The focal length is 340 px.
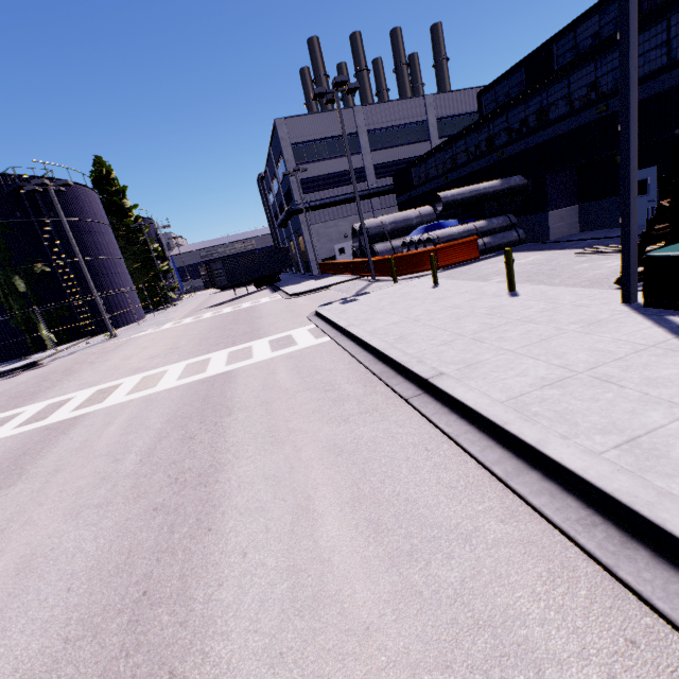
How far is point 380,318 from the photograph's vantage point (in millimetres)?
10062

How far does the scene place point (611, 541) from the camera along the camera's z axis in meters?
2.52

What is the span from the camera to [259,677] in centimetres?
228

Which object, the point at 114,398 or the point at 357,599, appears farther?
the point at 114,398

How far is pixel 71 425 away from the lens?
8.09 m

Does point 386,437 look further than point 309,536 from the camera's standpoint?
Yes

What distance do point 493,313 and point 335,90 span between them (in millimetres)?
15616

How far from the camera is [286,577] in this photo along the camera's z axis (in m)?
2.94

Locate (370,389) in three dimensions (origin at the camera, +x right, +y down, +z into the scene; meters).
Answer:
(0.57, 0.91, 6.16)

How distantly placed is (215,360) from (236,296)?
25.7 metres

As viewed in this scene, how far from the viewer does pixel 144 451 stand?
5.90 m

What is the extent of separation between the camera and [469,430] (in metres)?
4.22

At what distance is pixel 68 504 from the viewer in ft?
15.9

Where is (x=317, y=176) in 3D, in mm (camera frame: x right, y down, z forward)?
(-2212, -16564, 34531)

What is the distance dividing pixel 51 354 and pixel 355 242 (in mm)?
22650

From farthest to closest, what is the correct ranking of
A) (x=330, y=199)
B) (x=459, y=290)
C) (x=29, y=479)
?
(x=330, y=199) > (x=459, y=290) > (x=29, y=479)

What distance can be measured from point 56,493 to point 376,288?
47.2 ft

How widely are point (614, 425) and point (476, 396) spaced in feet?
4.79

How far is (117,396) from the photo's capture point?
9641 millimetres

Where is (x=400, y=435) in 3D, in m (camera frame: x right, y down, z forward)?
(0.82, 1.29, 4.58)

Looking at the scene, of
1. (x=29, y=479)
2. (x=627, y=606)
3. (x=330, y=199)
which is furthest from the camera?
(x=330, y=199)

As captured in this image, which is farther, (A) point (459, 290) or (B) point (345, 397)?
(A) point (459, 290)

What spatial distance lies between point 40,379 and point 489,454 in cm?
1885
